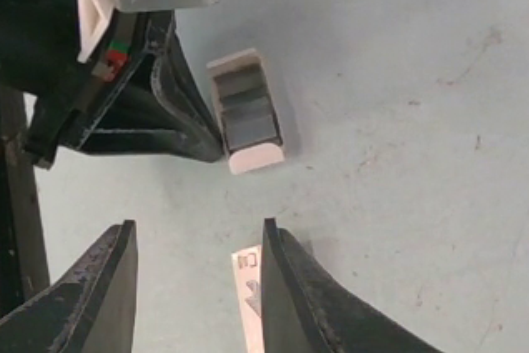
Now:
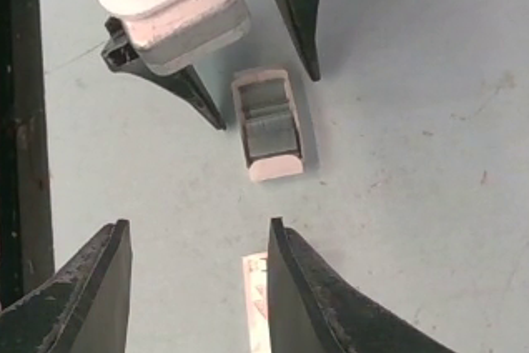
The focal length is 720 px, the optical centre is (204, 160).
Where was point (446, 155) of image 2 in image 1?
[436, 124]
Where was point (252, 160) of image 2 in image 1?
[232, 152]
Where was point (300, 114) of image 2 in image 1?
[278, 98]
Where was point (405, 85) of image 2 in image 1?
[386, 55]
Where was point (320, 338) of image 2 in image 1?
on the gripper
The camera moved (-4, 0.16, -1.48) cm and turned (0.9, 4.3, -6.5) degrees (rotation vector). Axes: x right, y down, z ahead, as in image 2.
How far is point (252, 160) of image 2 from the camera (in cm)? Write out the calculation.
Same point in image 1: (232, 152)
Lens distortion: small
With the camera's turn undone = (232, 152) rotated by (-0.9, -4.3, 6.5) degrees = (178, 163)
Shift in x = 178 - 252 = -74 px
Pixels from centre = 178 - 204 = -26 px
Depth = (focal length * move right - pixels from centre * move ahead) / shift = (720 * (-4) - (-26) * (-1.48)) / (-74) = (-2880 - 38.48) / (-74) = -2918.48 / (-74) = 39.4 cm
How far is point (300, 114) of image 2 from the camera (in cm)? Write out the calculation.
Same point in image 1: (278, 98)
Lens distortion: small
With the camera's turn undone = (278, 98) rotated by (-0.9, -4.3, 6.5) degrees = (230, 115)
Shift in x = 230 - 300 = -70 px
Pixels from centre = 230 - 204 = 26 px
Depth = (focal length * move right - pixels from centre * move ahead) / shift = (720 * (-4) - 26 * (-1.48)) / (-70) = (-2880 - (-38.48)) / (-70) = -2841.52 / (-70) = 40.6 cm
